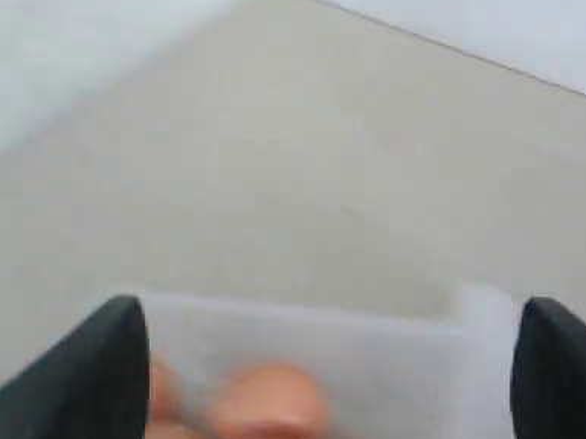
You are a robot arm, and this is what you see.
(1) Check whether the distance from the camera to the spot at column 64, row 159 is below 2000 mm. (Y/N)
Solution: Y
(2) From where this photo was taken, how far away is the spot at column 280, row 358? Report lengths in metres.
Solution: Estimated at 0.378 m.
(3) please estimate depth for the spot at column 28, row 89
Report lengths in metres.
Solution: Somewhere near 0.817 m.
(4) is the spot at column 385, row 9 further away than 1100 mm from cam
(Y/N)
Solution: N
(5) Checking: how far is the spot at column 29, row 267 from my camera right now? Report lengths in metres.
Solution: Approximately 0.633 m.
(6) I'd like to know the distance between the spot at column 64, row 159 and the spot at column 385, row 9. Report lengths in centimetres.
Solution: Just about 35.3 cm.
